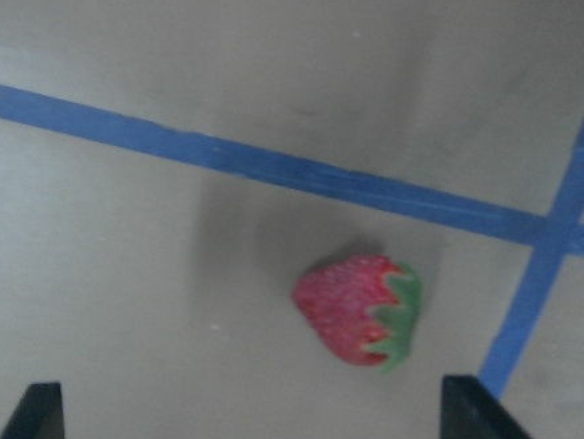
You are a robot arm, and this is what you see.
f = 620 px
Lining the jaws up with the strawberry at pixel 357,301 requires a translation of 3.0 cm right and 2.1 cm up.
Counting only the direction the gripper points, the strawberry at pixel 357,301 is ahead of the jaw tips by 1.1 cm.
